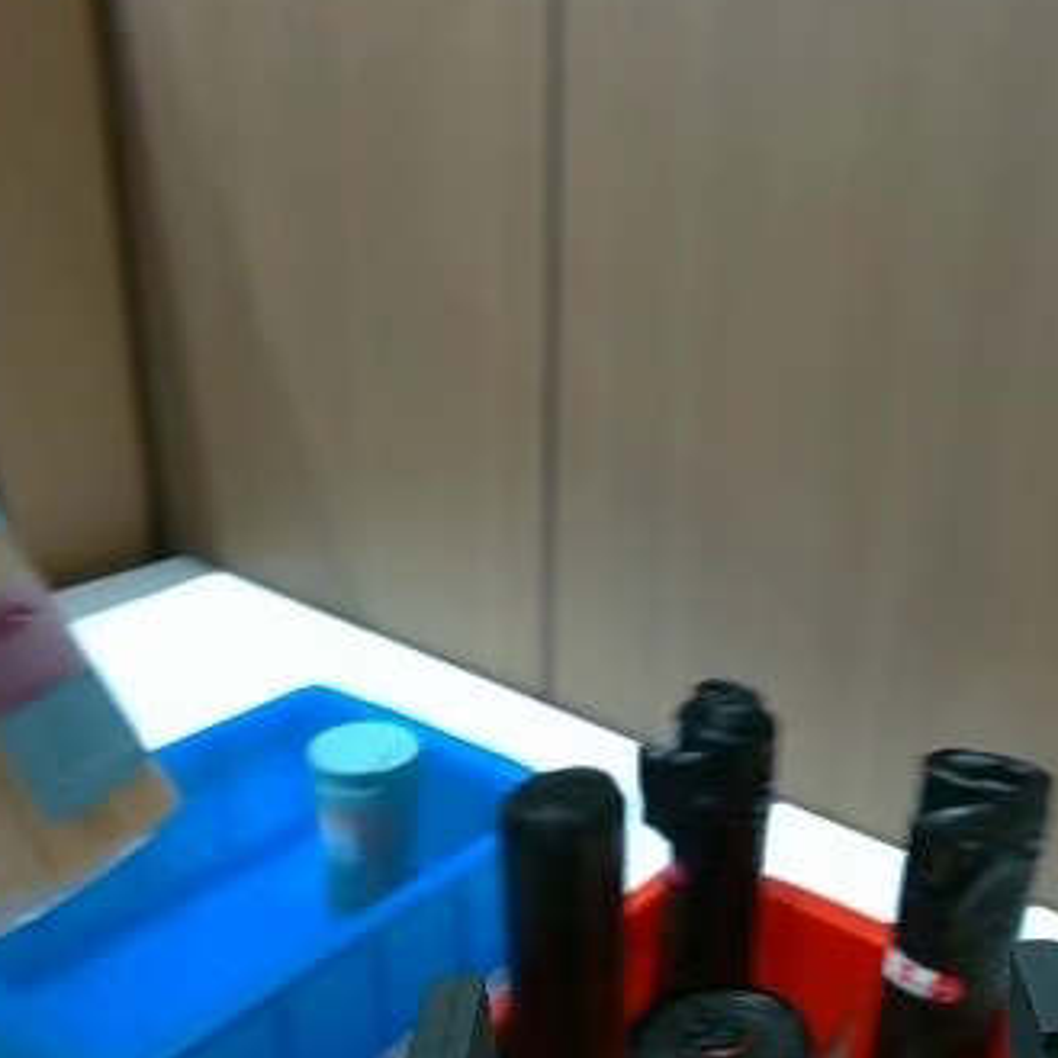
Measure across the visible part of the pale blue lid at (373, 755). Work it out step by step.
True span ~ 4.6 cm
Edges: (310, 755), (416, 755)
Span in pixels = 416 - 310 = 106 px
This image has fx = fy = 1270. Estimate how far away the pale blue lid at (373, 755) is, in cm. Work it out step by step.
Distance from the camera = focal length * true span / span in pixels = 1270 * 4.6 / 106 = 55.1 cm
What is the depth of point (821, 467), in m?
0.64
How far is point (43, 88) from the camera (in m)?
0.81
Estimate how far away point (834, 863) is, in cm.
66.5
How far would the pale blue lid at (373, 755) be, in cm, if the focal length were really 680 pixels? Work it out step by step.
Distance from the camera = focal length * true span / span in pixels = 680 * 4.6 / 106 = 29.5 cm
